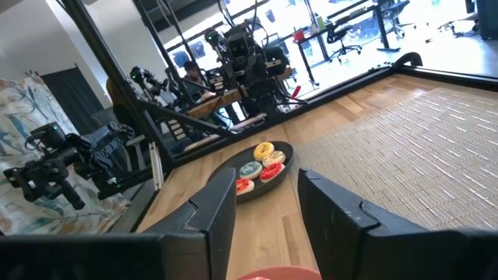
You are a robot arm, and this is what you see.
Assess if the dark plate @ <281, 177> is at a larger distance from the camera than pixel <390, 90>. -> No
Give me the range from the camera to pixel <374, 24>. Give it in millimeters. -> 3630 millimeters from the camera.
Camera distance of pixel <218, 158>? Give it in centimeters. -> Estimated at 71.3 centimeters.
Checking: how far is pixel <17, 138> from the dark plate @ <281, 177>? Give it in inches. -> Close to 114.7 inches.
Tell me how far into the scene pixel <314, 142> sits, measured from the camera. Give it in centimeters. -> Its depth is about 54.5 centimeters.
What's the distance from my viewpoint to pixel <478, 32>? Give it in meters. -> 3.070 meters, roughly.
